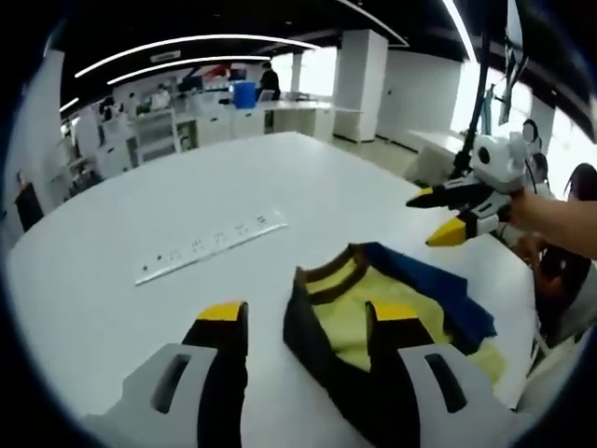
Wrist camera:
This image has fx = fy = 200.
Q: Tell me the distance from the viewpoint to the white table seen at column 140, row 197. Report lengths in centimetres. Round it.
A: 38 centimetres
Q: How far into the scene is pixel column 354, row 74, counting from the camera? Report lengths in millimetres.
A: 3207 millimetres
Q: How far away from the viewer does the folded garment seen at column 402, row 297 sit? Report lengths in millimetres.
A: 207 millimetres
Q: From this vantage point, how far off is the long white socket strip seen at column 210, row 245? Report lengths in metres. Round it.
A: 0.30 metres
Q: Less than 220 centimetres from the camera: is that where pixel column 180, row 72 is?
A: no
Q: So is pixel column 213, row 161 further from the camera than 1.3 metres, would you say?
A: no
